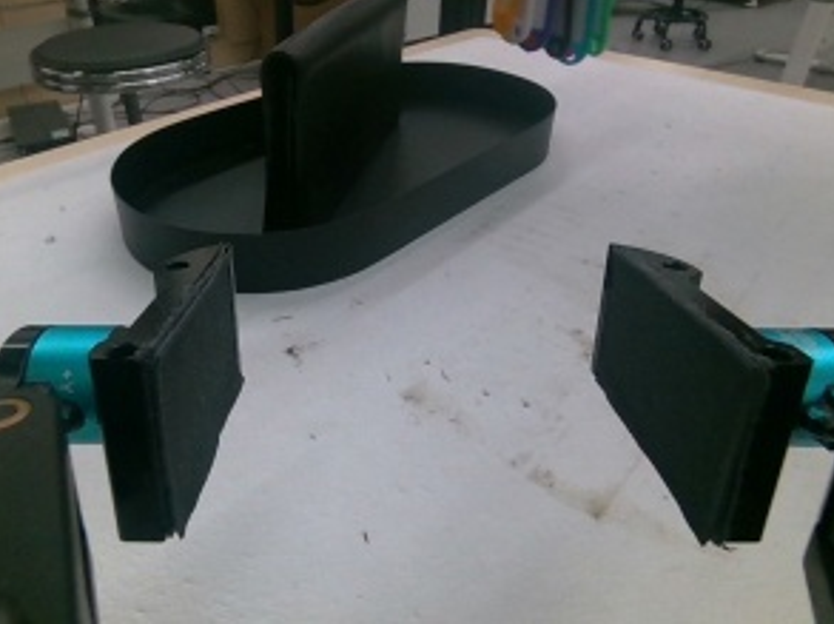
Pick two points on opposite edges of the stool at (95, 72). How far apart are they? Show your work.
Physical span ≈ 27.8 cm
Edges: (35, 72), (203, 72)
Apparent span = 203 - 35 = 168 px
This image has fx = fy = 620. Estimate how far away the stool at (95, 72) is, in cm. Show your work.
Distance = focal length × physical span / apparent span = 620 × 27.8 / 168 = 102.6 cm
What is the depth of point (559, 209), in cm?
33.6
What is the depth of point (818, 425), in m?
0.074
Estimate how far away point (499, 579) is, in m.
0.163
